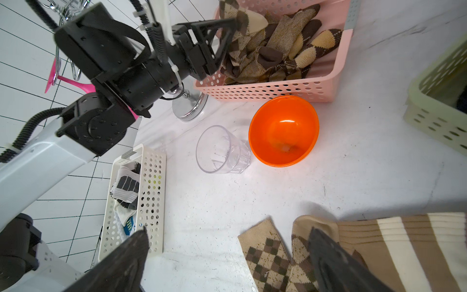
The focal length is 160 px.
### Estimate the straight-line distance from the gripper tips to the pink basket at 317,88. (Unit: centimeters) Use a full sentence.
The gap between the jaw tips and the pink basket at 317,88 is about 23.6 centimeters.

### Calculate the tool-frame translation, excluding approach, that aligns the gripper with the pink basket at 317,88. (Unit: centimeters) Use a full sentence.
The in-plane displacement from the gripper axis to the pink basket at 317,88 amounts to 13.1 centimeters right and 5.1 centimeters up.

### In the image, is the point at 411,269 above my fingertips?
No.

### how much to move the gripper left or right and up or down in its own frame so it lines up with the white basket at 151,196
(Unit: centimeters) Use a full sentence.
The alignment correction needed for the white basket at 151,196 in gripper coordinates is 21.1 centimeters left and 23.0 centimeters down.

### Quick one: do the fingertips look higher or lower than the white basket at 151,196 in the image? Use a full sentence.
The fingertips are lower in the image.

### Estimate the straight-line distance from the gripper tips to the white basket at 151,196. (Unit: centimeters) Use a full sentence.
The gap between the jaw tips and the white basket at 151,196 is about 42.1 centimeters.

